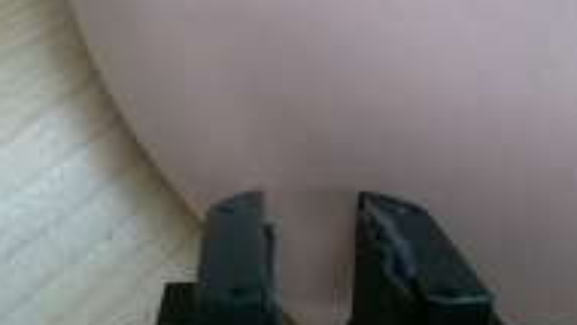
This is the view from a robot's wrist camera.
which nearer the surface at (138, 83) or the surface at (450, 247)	the surface at (450, 247)
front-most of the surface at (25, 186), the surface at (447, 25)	the surface at (447, 25)
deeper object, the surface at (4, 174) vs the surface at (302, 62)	the surface at (4, 174)
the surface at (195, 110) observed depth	10.5 cm
